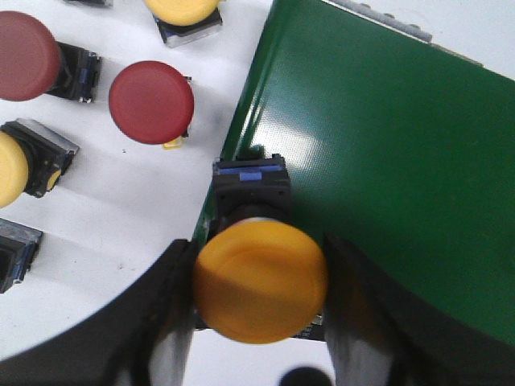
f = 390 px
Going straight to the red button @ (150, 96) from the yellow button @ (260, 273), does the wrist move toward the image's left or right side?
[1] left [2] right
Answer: 1
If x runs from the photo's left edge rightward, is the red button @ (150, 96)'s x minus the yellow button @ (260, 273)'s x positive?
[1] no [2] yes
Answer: 1
